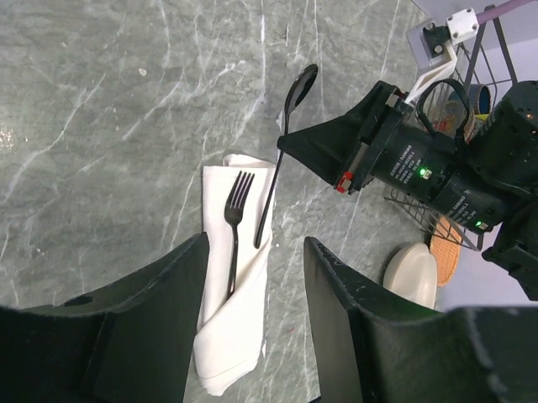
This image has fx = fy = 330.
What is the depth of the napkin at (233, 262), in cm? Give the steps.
Actual size ≈ 26.1 cm
Edges: (227, 387), (240, 155)
Size in the image = √((240 - 227)² + (387 - 155)²) = 232 px
Distance = focal length · actual size / size in the image = 330 · 26.1 / 232 = 37.1 cm
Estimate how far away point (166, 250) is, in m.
0.337
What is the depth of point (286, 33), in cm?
41.8
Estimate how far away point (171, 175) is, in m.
0.333
